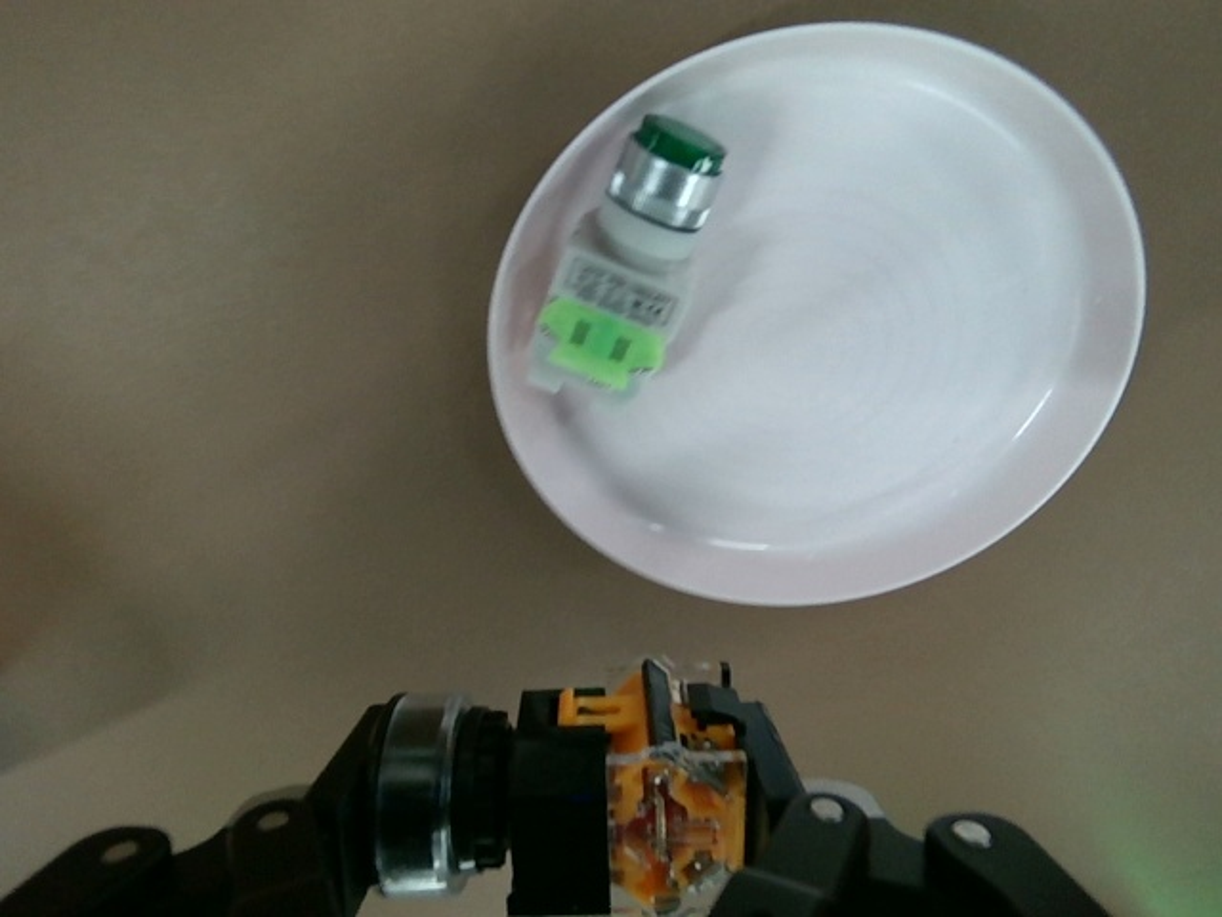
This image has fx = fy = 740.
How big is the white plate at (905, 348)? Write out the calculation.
True size ≈ 18.1 cm
Edges: (500, 419), (1132, 208)
Size in the image = √((1132 - 500)² + (419 - 208)²) = 666 px
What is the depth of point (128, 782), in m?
0.42
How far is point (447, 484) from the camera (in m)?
0.28
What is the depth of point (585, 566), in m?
0.29
